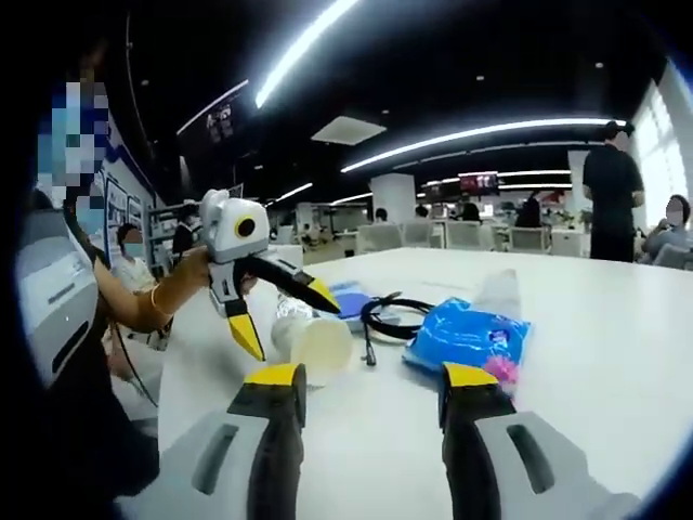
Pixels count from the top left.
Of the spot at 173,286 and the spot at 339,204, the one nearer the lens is the spot at 173,286.
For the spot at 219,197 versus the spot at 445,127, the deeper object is the spot at 445,127.
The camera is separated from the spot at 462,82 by 2.27 metres.
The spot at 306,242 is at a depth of 5.26 metres.
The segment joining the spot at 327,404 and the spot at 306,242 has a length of 5.30 metres.
